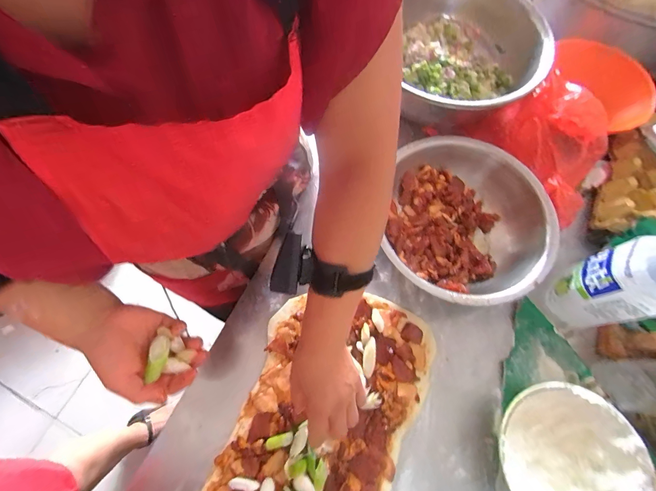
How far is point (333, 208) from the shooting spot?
0.30m

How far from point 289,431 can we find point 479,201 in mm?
490

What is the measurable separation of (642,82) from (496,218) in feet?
1.21

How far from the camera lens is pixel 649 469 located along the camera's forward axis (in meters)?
0.34

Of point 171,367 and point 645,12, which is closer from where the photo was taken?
point 171,367

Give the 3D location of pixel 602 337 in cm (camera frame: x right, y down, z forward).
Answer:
(42.6, 14.3, 46.3)

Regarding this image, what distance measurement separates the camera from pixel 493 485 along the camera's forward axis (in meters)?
0.40

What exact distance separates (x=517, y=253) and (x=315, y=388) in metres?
0.38

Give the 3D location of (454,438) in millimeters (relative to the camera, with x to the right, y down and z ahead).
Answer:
(178, 271, 419)

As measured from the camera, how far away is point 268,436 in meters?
0.40

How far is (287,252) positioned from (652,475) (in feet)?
1.60

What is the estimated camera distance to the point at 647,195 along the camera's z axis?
52.8 centimetres

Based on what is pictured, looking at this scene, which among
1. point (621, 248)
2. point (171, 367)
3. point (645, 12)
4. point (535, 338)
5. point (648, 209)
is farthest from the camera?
point (645, 12)

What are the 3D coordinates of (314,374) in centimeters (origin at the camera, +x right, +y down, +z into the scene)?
(-1.5, 14.9, 34.3)

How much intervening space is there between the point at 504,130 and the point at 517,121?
2.3 cm

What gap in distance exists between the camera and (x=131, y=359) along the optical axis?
314mm

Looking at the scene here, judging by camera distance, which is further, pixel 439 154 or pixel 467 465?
pixel 439 154

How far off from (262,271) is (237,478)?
0.28 metres

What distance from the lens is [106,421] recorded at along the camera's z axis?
1.21m

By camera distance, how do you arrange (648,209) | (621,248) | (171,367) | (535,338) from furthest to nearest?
(648,209)
(535,338)
(621,248)
(171,367)

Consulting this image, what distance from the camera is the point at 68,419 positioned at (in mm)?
1177

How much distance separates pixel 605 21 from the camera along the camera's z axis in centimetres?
59.5
